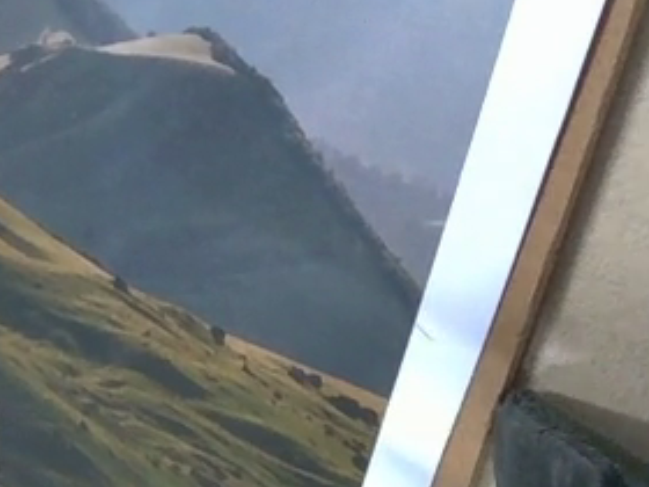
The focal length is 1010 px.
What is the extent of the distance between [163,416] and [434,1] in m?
0.11

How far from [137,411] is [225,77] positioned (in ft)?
0.28

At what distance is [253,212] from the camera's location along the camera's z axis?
0.18m

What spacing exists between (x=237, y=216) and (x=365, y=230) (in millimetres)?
29

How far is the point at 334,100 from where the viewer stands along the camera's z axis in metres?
0.16

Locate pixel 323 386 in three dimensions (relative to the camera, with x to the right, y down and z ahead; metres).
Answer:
(-0.001, 0.025, 0.174)

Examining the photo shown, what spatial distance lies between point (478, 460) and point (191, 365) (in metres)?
0.07

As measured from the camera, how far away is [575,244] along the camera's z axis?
13.7 centimetres

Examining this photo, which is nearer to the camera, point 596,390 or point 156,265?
point 596,390

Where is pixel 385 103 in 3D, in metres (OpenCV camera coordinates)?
(0.009, -0.020, 0.151)

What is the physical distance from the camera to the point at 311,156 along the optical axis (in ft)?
0.54

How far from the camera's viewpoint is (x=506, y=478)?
147 mm

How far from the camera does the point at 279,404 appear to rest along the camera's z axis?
18.4 centimetres

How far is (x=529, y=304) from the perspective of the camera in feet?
0.47

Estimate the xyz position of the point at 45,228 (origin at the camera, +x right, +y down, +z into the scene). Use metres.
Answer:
(-0.063, -0.003, 0.225)

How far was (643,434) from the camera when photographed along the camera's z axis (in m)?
0.14

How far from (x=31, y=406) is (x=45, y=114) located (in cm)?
8.0

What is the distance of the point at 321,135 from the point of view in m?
0.16

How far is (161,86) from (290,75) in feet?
0.11
